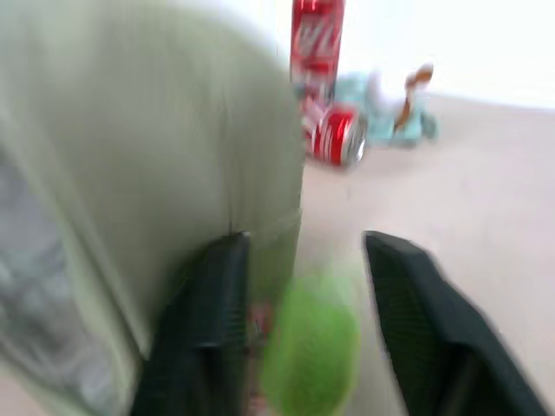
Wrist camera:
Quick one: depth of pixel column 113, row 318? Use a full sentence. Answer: The estimated depth of pixel column 113, row 318 from the camera is 0.075 m.
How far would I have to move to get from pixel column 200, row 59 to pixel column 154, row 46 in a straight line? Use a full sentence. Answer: Between pixel column 200, row 59 and pixel column 154, row 46, the distance is 0.012 m.
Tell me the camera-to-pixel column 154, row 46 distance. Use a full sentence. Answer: From the lens, pixel column 154, row 46 is about 0.080 m away.
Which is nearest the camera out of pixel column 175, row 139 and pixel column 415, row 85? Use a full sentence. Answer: Of the two, pixel column 175, row 139 and pixel column 415, row 85, the one nearest the camera is pixel column 175, row 139.
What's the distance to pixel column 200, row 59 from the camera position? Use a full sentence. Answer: In this image, the depth of pixel column 200, row 59 is roughly 0.088 m.
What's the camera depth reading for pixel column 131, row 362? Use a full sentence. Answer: The camera is separated from pixel column 131, row 362 by 0.076 m.
